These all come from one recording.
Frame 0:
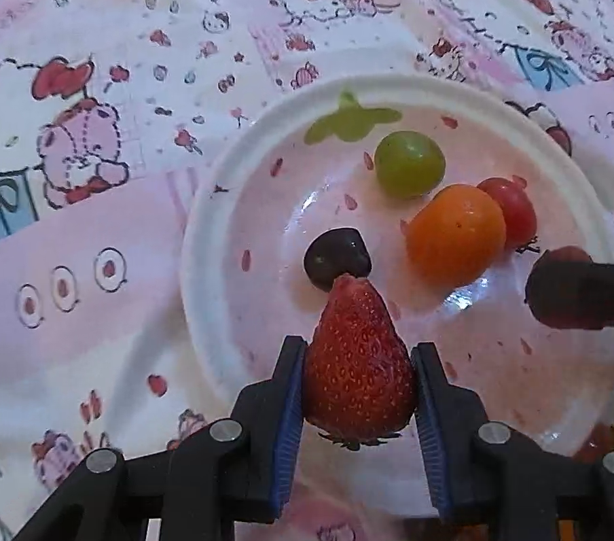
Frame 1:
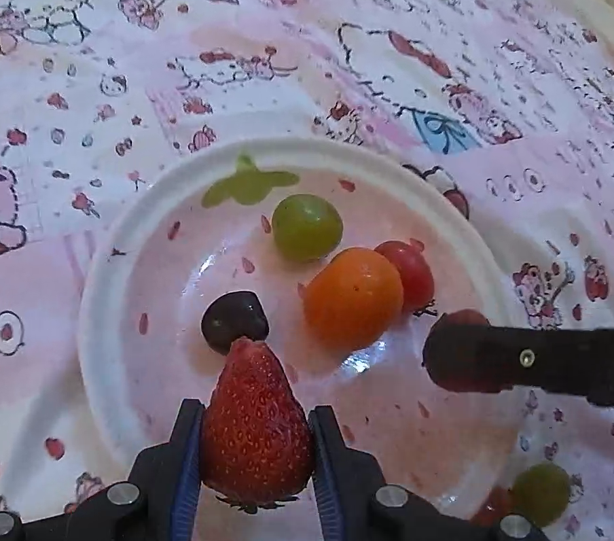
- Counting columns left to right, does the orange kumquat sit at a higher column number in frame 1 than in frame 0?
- No
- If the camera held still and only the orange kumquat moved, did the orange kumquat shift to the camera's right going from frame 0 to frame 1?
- No
